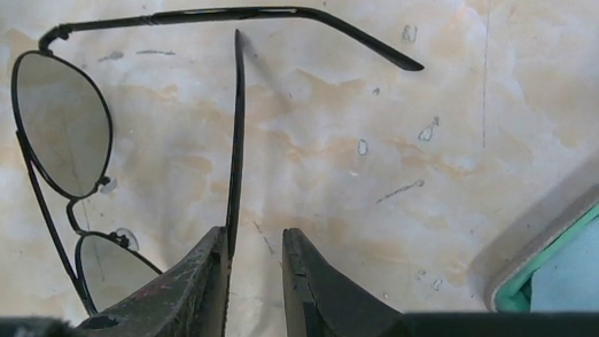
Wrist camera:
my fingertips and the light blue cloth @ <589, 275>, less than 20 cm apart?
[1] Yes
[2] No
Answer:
1
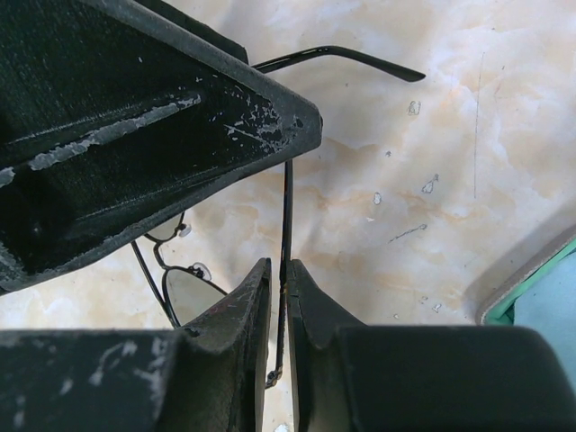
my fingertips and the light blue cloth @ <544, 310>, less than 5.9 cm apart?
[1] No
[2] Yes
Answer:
1
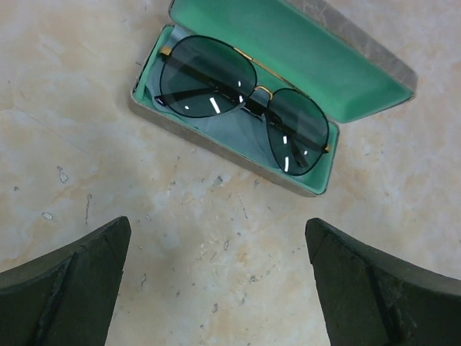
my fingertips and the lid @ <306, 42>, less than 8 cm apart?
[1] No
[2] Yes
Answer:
1
